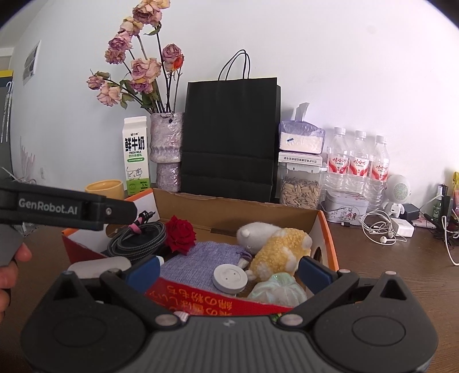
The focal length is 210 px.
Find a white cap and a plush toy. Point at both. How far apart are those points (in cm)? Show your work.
White cap: pixel (230, 279), depth: about 23.2 cm
Plush toy: pixel (252, 236), depth: about 30.7 cm
Gap in the image plane: about 5.1 cm
Depth gap = 30.7 - 23.2 = 7.5 cm
Straight-line distance = sqrt(gap in the image plane^2 + depth gap^2) = sqrt(5.1^2 + 7.5^2) = 9.1 cm
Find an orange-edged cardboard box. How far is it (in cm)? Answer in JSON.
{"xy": [215, 219], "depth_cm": 39.2}
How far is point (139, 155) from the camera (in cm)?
55.8
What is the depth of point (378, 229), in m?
0.40
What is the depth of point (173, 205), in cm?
41.1
